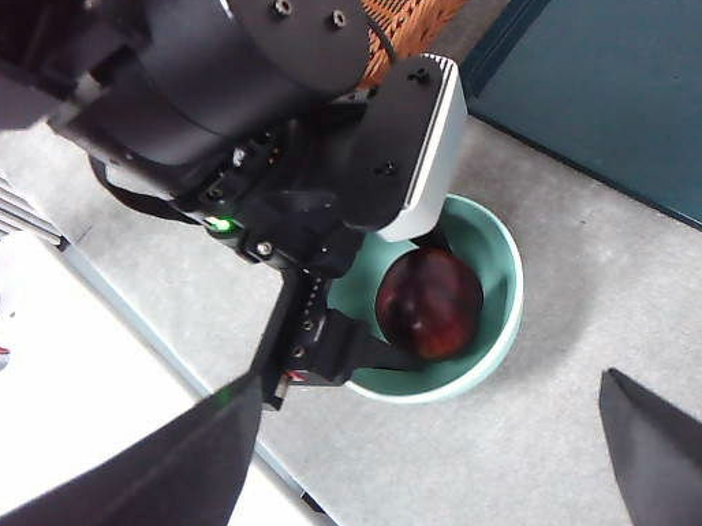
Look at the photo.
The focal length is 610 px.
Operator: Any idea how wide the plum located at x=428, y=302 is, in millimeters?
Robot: 57 mm
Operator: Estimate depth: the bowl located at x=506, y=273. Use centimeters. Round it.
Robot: 33 cm
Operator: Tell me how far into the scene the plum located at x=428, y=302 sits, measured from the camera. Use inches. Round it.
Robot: 12 in
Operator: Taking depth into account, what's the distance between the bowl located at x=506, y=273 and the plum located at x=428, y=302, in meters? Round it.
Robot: 0.05 m
